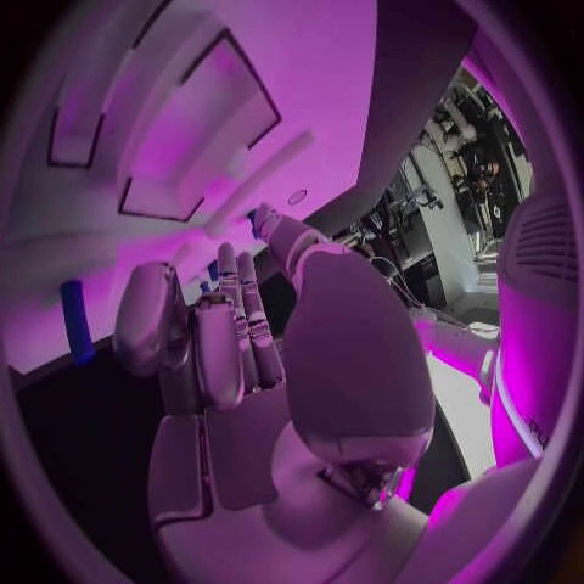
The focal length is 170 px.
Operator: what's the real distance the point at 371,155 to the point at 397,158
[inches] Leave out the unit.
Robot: 3.8
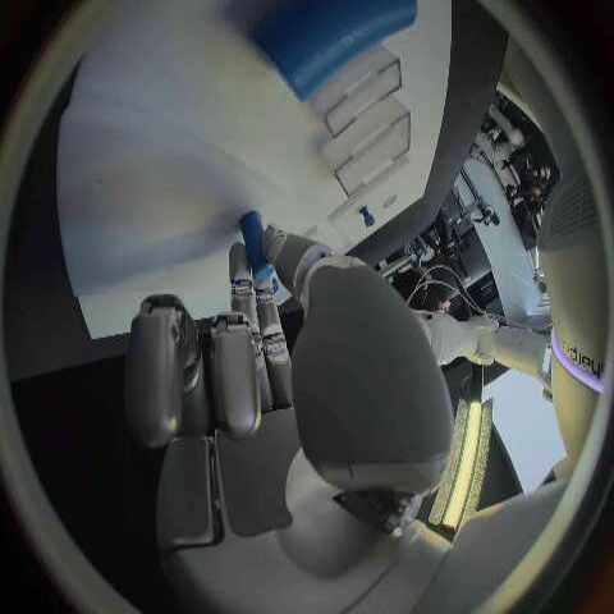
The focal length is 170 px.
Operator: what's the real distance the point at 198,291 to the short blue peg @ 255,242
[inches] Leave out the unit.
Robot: 4.5
